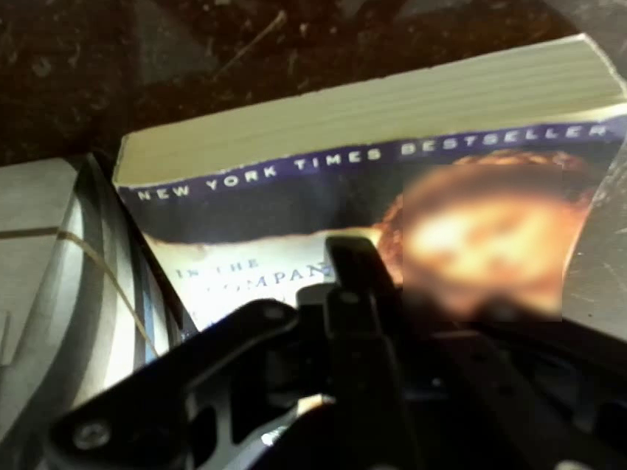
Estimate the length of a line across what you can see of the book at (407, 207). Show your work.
True size ≈ 12.9 cm
Endpoints: (158, 262), (609, 164)
Apparent size = √((609 - 158)² + (262 - 164)²) = 462 px
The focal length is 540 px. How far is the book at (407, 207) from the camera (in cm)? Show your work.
Distance = focal length × true size / apparent size = 540 × 12.9 / 462 = 15.1 cm
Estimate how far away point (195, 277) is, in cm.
17.4
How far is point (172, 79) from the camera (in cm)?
15.0
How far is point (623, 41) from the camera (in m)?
0.148
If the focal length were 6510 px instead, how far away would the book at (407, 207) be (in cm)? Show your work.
Distance = focal length × true size / apparent size = 6510 × 12.9 / 462 = 181.8 cm
